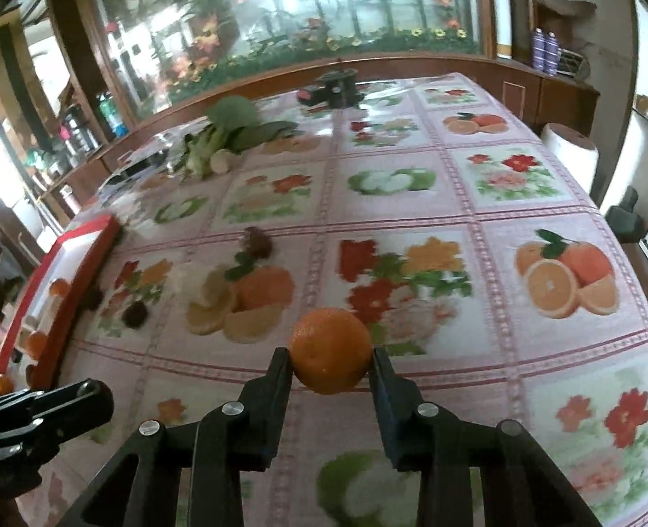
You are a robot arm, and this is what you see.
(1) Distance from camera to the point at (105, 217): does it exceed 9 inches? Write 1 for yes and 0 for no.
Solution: 1
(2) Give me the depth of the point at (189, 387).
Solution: I'd say 6.2 inches.
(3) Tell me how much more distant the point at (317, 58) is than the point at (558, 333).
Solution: About 34.1 inches further away.
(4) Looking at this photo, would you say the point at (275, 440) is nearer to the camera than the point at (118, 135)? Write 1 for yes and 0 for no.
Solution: 1
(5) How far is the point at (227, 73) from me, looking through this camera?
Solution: The depth is 40.8 inches.
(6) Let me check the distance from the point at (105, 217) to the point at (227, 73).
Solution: approx 43.6 inches
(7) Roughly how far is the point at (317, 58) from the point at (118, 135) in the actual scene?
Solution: About 43.7 inches, straight-line.
